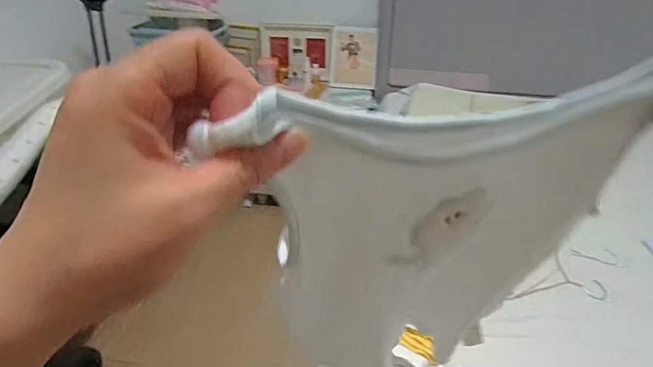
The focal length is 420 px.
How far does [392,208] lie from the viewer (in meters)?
0.222

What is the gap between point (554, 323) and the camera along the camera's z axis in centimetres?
76.4

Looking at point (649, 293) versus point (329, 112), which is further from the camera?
point (649, 293)

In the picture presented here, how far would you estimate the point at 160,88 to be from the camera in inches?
5.60

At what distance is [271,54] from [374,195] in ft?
5.809

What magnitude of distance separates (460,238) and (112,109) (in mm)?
211

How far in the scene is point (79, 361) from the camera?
3.535ft

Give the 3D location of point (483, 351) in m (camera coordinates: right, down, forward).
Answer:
(0.291, 0.310, 0.750)

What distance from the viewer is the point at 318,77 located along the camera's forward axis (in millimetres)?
1791

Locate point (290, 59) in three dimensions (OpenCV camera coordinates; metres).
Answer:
(-0.150, -0.532, 1.796)

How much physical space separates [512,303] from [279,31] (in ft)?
4.734

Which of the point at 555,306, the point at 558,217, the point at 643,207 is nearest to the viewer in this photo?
the point at 558,217

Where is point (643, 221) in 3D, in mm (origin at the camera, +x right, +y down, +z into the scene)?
(740, 87, 943)

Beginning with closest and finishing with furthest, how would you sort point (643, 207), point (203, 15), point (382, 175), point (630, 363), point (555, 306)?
point (382, 175), point (630, 363), point (555, 306), point (643, 207), point (203, 15)

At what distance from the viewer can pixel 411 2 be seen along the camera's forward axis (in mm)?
1509

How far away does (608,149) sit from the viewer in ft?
0.731

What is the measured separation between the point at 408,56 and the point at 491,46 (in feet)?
1.032

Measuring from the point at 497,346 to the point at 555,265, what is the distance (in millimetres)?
237

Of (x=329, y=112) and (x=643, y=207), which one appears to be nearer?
(x=329, y=112)

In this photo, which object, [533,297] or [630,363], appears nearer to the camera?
[630,363]

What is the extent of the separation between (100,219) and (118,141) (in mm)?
25

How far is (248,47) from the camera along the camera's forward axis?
5.985ft

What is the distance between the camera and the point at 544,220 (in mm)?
264
